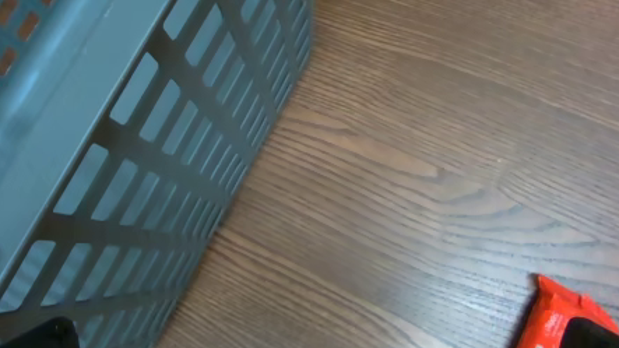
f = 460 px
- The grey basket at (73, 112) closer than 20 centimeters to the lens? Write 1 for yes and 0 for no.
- 1
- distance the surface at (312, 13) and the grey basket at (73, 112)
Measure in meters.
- Approximately 0.226 meters.
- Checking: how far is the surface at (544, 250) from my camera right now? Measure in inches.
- Approximately 13.8 inches.
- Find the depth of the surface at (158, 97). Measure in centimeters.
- Approximately 17.8 centimeters.
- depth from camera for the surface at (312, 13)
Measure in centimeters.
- Approximately 32.6 centimeters.
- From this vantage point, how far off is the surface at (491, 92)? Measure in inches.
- Approximately 15.1 inches.
